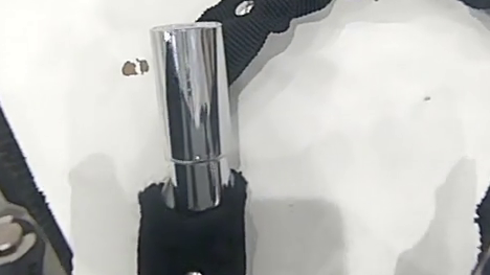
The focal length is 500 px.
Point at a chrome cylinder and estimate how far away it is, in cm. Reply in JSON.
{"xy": [191, 81], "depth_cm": 12.9}
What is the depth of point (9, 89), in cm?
17.8
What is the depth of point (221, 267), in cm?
13.5
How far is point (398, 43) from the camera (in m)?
0.167
